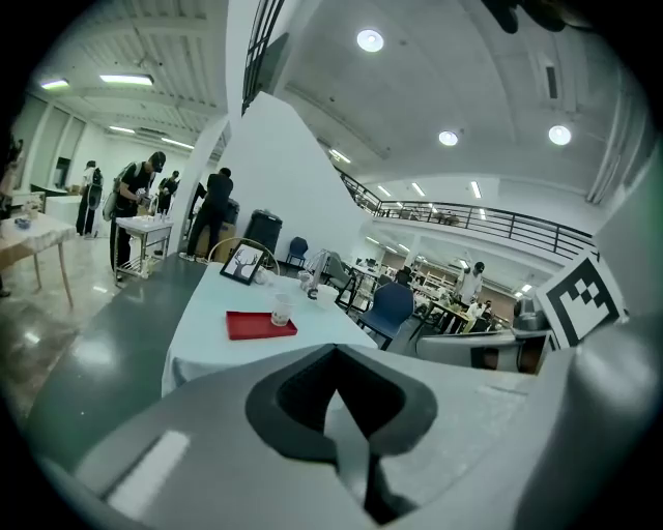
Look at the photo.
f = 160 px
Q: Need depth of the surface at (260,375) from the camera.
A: 0.06 m
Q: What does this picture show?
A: It shows a gripper's view of a cloth-covered table in a large, bright indoor hall with people working in the background.
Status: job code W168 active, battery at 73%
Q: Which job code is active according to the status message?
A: W168
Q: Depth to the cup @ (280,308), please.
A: 0.44 m
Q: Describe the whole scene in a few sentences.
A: A wide fisheye view shows a large indoor space with white walls, ceiling lights and an upper level edged by a dark railing. In front of the gripper is a table with a pale cloth holding a red tray, a cup and a framed picture. People stand at tables on the left, and more tables and chairs fill the background.
